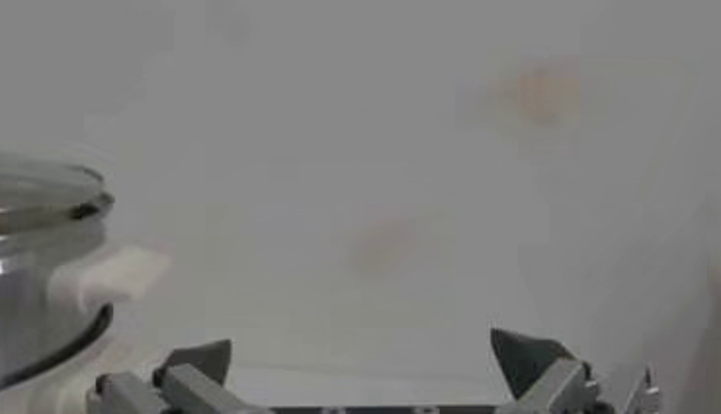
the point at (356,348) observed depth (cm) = 71
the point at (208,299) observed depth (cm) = 70
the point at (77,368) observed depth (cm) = 34
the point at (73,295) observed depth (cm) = 32
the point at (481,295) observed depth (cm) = 71
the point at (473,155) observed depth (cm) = 69
